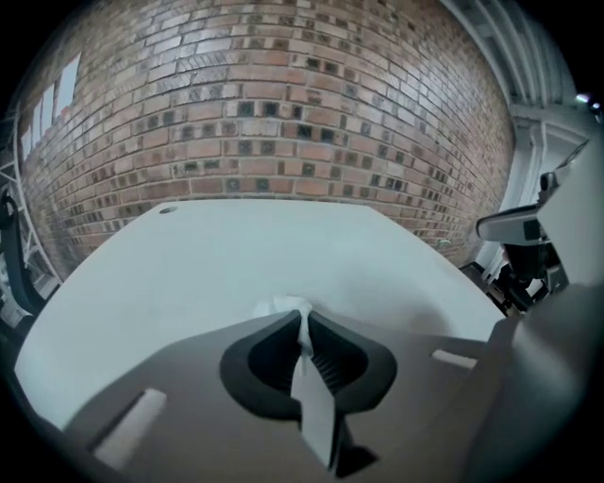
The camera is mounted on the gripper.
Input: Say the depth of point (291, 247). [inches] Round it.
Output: It's about 9 inches away.
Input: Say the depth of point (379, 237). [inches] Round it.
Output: It's about 12 inches away.
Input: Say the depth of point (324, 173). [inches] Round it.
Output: It's about 19 inches away.
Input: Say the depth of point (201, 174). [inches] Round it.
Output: It's about 15 inches away.
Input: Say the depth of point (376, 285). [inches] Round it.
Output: It's about 7 inches away.
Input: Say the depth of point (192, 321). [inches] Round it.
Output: It's about 4 inches away.
